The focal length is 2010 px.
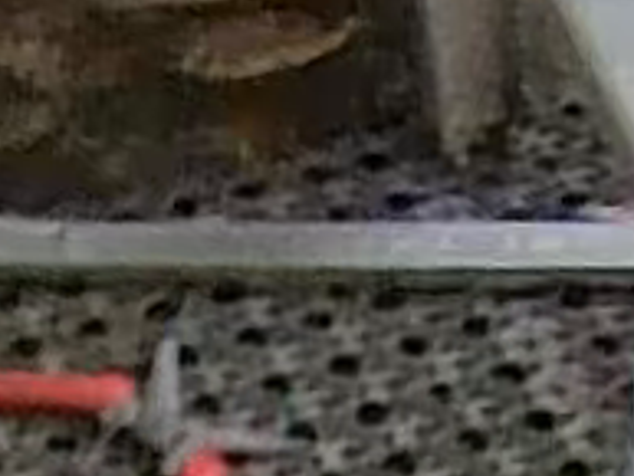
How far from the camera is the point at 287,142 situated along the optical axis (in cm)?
110.6

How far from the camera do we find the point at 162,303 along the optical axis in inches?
40.39

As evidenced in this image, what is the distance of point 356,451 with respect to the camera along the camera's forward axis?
0.949m

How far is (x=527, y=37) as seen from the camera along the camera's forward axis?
106.7 cm

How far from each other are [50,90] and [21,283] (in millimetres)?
101

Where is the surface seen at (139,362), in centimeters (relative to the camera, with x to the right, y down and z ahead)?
(-8.8, 6.2, 99.9)

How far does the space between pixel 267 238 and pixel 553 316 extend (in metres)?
0.154

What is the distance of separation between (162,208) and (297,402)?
16.5 cm

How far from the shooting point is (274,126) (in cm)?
110.4

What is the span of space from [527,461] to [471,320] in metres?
0.104

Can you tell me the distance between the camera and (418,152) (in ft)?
3.677

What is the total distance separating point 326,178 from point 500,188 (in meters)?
0.097

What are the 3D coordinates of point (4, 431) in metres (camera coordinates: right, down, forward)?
(-0.148, 0.092, 0.961)

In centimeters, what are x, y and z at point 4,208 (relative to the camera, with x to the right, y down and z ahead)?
(-16.1, -1.5, 105.4)

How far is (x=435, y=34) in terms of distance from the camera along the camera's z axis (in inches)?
42.15

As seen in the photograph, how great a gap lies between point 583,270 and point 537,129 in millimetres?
114

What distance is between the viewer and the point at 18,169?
1056 millimetres

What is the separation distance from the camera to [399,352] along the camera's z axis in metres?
1.000
